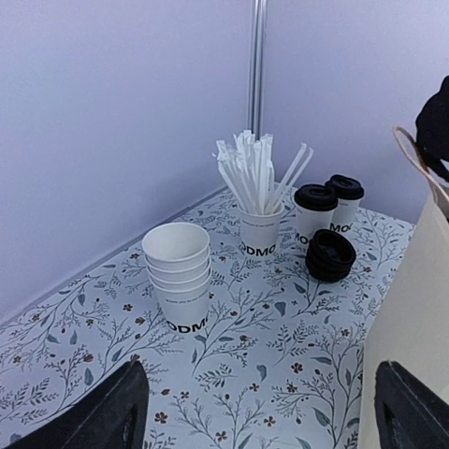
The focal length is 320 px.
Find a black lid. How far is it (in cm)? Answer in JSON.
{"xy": [313, 196], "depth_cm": 60.7}
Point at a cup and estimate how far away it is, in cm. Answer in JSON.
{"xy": [259, 229], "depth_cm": 57.8}
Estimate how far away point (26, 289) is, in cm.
47.0
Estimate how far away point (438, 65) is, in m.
0.632
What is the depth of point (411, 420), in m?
0.066
